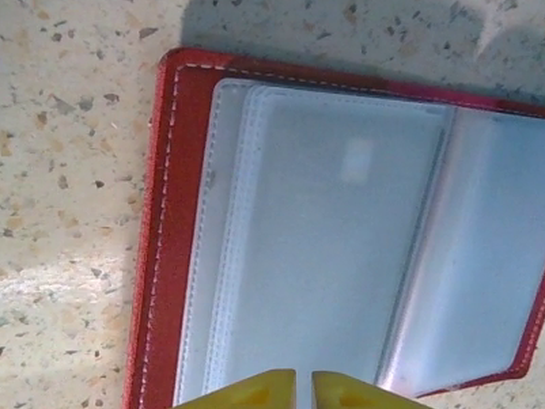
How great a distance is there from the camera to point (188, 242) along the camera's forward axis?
0.117 metres

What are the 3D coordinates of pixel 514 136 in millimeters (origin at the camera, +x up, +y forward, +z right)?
(20, 153, 72)

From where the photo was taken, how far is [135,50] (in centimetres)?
10.5

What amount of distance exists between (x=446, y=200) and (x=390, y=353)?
1.95 inches

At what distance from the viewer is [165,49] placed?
4.25 inches

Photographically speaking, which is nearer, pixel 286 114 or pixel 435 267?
pixel 286 114

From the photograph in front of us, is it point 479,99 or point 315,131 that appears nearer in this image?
point 315,131

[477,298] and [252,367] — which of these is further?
[477,298]

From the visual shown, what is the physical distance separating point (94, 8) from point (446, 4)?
87 millimetres

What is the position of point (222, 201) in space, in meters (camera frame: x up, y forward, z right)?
(0.001, 0.116, -0.011)

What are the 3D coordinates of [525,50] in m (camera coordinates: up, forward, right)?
(0.046, 0.153, 0.075)

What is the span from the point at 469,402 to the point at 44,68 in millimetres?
196

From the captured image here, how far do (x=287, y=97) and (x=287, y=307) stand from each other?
2.04 inches

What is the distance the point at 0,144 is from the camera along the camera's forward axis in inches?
3.97

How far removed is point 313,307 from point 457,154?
0.058m

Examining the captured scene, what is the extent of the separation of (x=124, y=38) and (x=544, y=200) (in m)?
0.139

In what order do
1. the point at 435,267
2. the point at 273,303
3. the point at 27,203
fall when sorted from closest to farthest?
the point at 27,203, the point at 273,303, the point at 435,267

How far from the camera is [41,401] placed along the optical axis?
4.87 inches

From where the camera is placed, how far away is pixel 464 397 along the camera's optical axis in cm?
20.7

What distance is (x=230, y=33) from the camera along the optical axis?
112mm

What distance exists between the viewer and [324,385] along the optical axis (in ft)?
0.266

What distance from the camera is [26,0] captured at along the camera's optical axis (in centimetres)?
9.4

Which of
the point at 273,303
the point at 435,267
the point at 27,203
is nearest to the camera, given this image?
the point at 27,203
